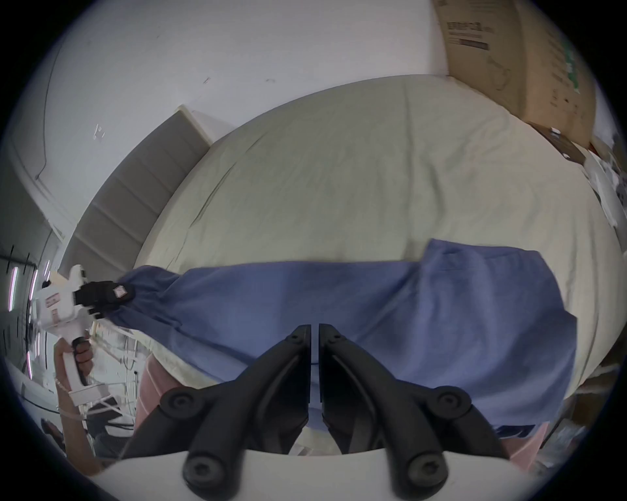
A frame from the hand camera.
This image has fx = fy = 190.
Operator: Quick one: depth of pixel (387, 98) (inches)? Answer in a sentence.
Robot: The camera is 16.0 inches from pixel (387, 98).
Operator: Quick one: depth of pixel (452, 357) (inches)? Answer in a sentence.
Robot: The camera is 4.2 inches from pixel (452, 357).
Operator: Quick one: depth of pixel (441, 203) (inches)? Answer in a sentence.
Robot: The camera is 7.4 inches from pixel (441, 203).
